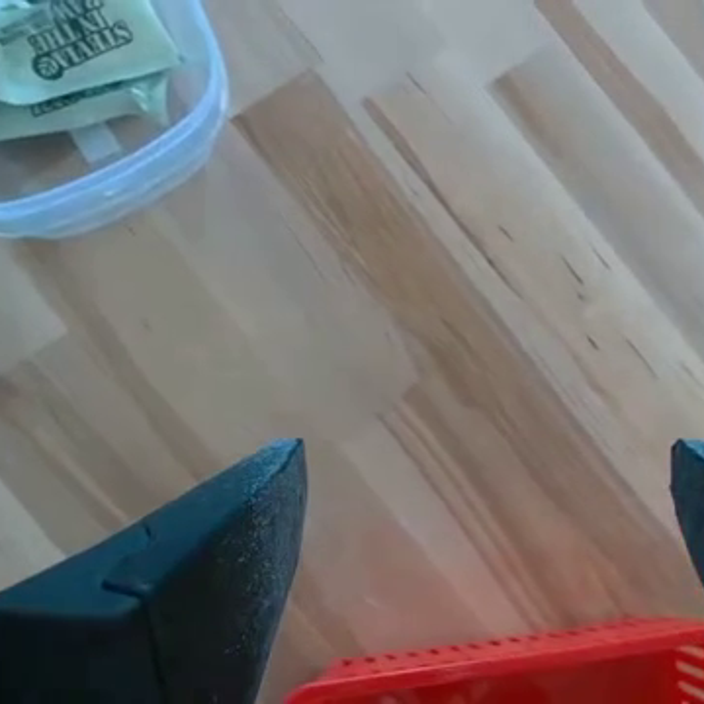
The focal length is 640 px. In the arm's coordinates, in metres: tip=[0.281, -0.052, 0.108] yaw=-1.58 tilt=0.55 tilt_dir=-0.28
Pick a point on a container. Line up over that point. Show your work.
Container: pixel (47, 169)
Going straight down, the gripper lands at: (405, 461)
Error right in the image: about -0.128 m
Error up in the image: about 0.099 m
Image right, in the arm's axes = (cos(yaw), sin(yaw)) = (cos(-1.58), sin(-1.58)) = (-0.009, -1.000)
Image up, in the arm's axes = (-sin(yaw), cos(yaw)) = (1.000, -0.009)
Move = error right * image right + error up * image up = -0.128 * (-0.009, -1.000) + 0.099 * (1.000, -0.009) = (0.100, 0.127) m
Goal = tip + move = (0.281, -0.052) + (0.100, 0.127) = (0.381, 0.075) m
Distance to move = sqrt(0.100^2 + 0.127^2) = 0.162 m
Lined up to begin with (within 0.02 m)? 0.162 >= 0.02, so no
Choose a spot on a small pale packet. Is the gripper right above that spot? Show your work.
Small pale packet: pixel (73, 110)
Going straight down, the gripper lands at: (405, 461)
Error right in the image: about -0.121 m
Error up in the image: about 0.120 m
Image right, in the arm's axes = (cos(yaw), sin(yaw)) = (cos(-1.58), sin(-1.58)) = (-0.009, -1.000)
Image up, in the arm's axes = (-sin(yaw), cos(yaw)) = (1.000, -0.009)
Move = error right * image right + error up * image up = -0.121 * (-0.009, -1.000) + 0.120 * (1.000, -0.009) = (0.121, 0.120) m
Goal = tip + move = (0.281, -0.052) + (0.121, 0.120) = (0.402, 0.068) m
Distance to move = sqrt(0.121^2 + 0.120^2) = 0.170 m
Lined up (within 0.02 m)? 0.170 >= 0.02, so no
